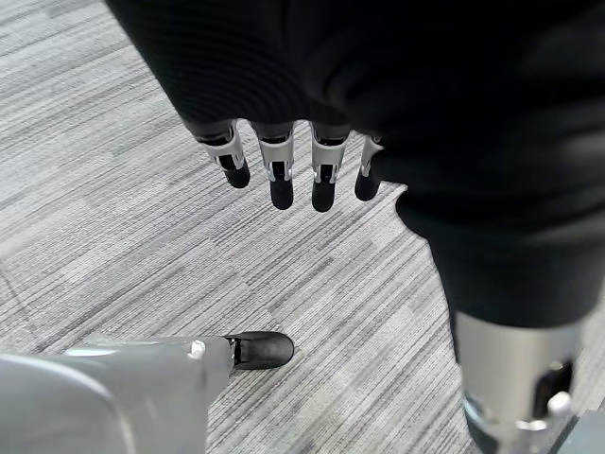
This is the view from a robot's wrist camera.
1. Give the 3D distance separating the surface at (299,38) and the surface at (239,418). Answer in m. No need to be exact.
About 0.57 m, straight-line.
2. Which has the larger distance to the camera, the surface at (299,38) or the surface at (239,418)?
The surface at (239,418) is farther.
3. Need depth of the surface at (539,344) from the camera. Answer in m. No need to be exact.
Around 0.07 m.
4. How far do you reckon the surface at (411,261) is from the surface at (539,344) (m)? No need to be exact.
Just about 0.59 m.
